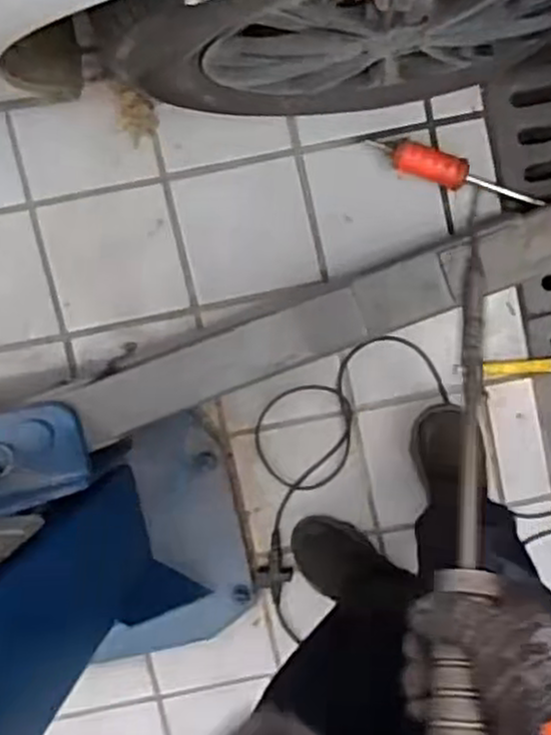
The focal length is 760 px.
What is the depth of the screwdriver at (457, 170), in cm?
116.6
